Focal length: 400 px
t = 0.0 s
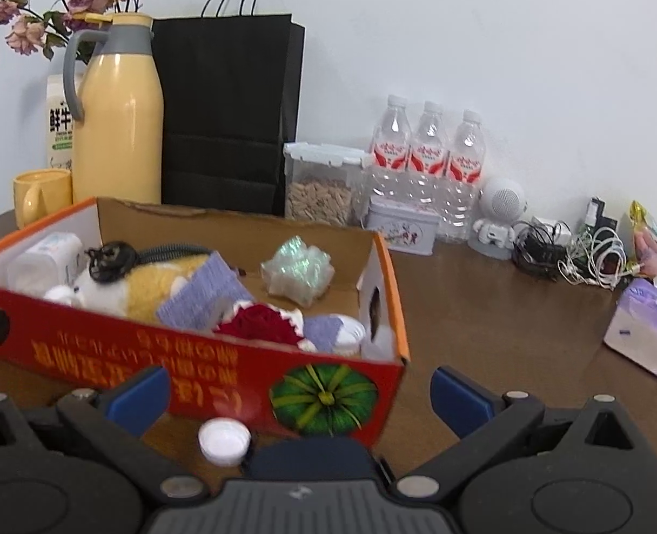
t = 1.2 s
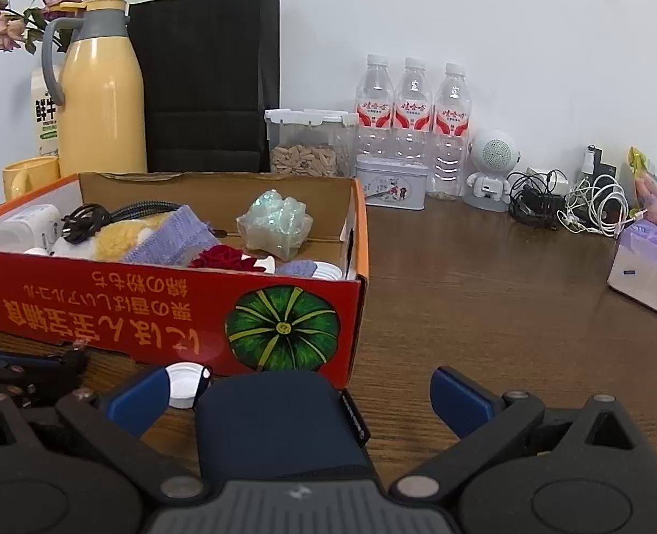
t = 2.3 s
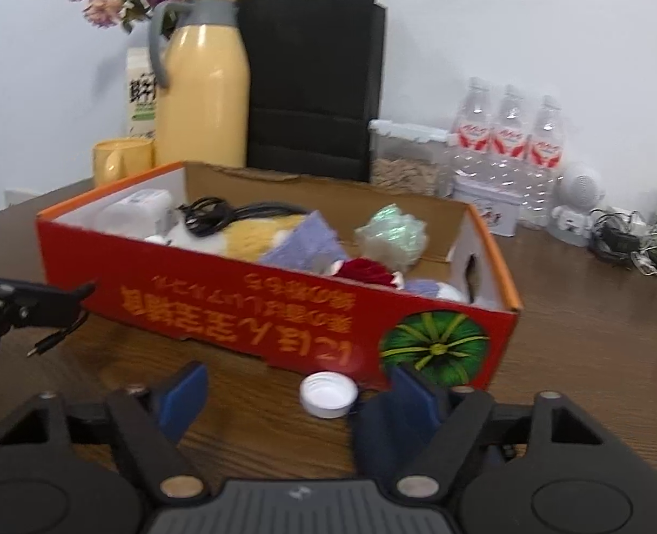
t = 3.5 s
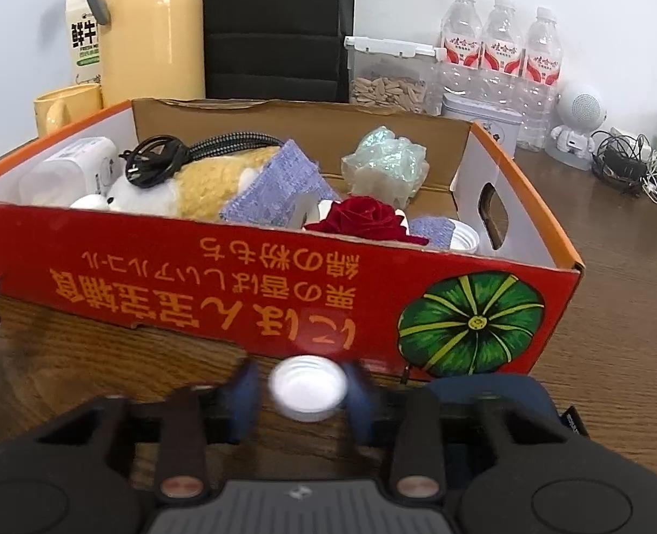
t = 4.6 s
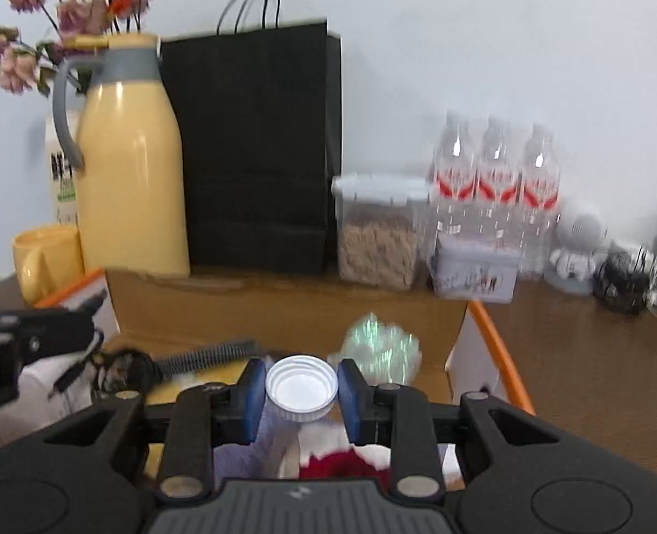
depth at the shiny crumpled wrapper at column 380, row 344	271 mm.
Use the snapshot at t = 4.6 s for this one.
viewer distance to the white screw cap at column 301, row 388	133 mm.
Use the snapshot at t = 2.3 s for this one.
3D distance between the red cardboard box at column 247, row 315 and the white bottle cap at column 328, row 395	64 mm.
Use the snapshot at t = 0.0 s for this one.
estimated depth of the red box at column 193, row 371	210 mm.
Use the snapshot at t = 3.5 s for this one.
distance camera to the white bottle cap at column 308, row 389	141 mm.
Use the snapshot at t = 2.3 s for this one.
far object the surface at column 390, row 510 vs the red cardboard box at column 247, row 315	The red cardboard box at column 247, row 315.
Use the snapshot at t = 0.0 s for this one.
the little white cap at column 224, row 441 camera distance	208 mm.
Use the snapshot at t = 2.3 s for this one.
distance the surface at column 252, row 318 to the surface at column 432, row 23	609 mm.
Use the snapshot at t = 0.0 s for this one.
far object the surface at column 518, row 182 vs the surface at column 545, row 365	The surface at column 518, row 182.
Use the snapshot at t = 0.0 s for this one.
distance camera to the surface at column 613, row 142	593 mm.
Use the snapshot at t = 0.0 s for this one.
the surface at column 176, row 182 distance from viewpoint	614 mm.
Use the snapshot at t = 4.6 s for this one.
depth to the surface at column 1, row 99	654 mm.
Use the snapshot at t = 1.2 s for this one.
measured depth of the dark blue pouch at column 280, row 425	159 mm.
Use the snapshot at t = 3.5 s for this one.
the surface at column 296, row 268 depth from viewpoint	146 mm.
